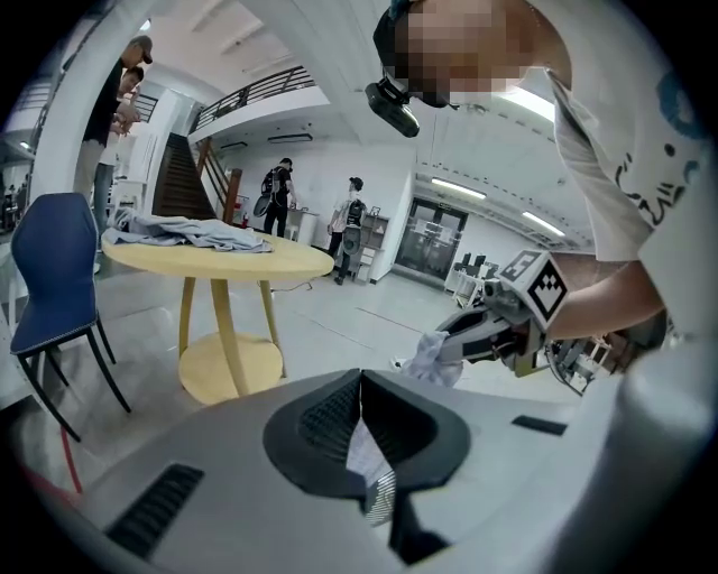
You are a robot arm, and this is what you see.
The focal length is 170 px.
Input: If I'm looking through this camera, how far away is point <447, 307> in feet?
Output: approximately 10.7 ft
Input: How long would a straight line from point <440, 221> to point <322, 218> be in feet?
Output: approximately 10.8 ft
Input: closest to cam between the cloth at <429, 362> and point <378, 212>? If it isn't there, say "can't see it".
Output: the cloth at <429, 362>
